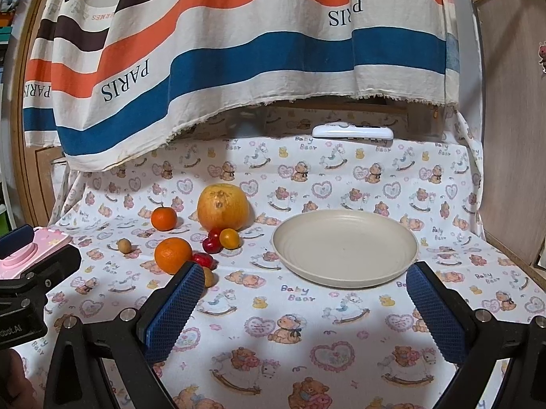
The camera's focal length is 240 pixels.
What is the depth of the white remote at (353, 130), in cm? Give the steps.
Physical size ≈ 13.7 cm
Edge pixels: (313, 129), (392, 132)
Size in the image = √((392 - 313)² + (132 - 129)²) = 79 px
Distance from the camera = focal length × physical size / size in the image = 240 × 13.7 / 79 = 41.6 cm
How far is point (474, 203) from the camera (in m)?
0.417
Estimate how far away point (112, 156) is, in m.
0.354
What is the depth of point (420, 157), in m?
0.419
